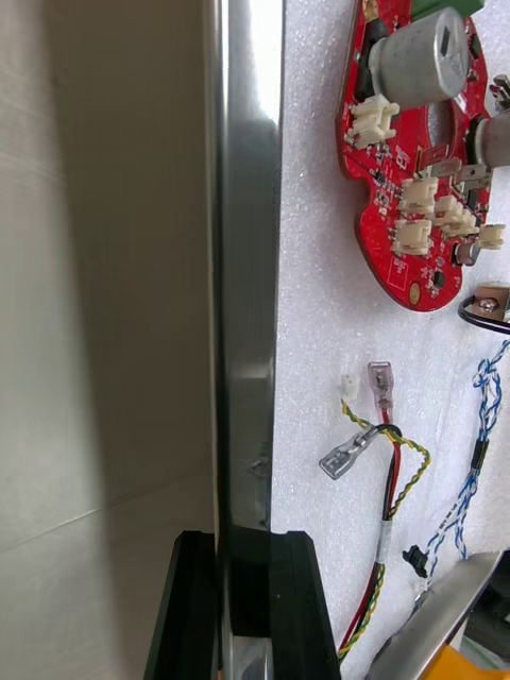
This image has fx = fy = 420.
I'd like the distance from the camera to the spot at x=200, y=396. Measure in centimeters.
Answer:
13.2 centimeters
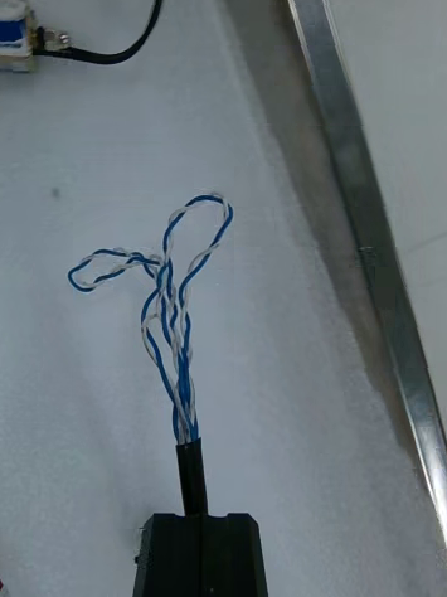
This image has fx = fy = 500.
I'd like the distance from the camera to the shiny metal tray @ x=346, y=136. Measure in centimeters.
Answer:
14.6 centimeters
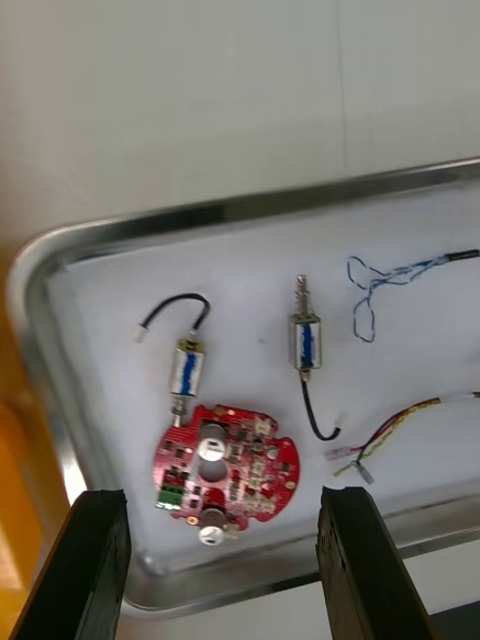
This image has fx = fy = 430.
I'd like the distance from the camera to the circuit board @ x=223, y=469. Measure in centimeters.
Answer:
27.3 centimeters
